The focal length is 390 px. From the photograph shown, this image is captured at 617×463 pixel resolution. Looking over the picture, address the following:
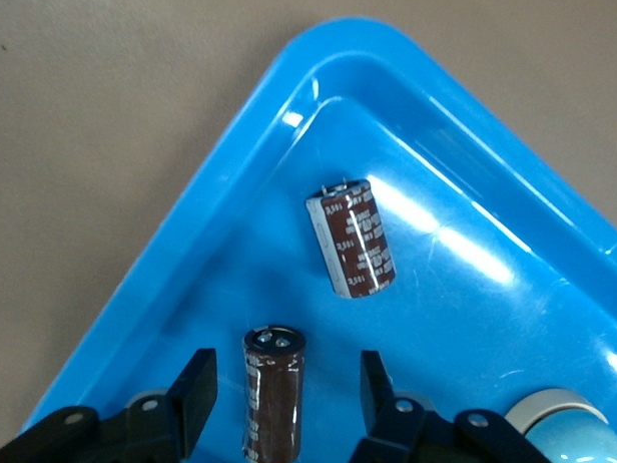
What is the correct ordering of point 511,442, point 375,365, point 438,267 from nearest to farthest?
point 511,442
point 375,365
point 438,267

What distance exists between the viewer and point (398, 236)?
0.618 ft

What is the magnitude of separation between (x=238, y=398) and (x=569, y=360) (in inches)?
7.30

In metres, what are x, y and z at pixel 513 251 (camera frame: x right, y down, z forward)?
(0.105, 0.010, 0.197)

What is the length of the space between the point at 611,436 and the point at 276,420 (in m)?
0.178

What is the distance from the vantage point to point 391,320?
0.198m

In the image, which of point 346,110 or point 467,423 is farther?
point 346,110

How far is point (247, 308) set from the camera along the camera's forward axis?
0.614ft

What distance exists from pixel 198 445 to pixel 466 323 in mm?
155

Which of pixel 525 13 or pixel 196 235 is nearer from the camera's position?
pixel 196 235

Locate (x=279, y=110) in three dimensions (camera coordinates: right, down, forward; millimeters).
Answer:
(-10, -44, 142)

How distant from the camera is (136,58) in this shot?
0.535ft

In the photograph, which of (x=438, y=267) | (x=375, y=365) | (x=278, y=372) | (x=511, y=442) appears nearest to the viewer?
(x=511, y=442)

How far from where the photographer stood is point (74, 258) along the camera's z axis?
0.584 feet

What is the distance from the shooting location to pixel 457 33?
0.573ft

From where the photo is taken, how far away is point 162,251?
149 mm

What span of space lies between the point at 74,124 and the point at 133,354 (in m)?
0.104

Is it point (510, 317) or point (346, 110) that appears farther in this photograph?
point (510, 317)

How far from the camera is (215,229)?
0.163 meters

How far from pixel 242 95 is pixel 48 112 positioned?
82mm

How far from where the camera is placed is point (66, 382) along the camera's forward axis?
15.7 centimetres

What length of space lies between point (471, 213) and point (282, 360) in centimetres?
11.4

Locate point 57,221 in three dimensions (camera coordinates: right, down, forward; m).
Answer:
(-0.113, -0.004, 0.174)
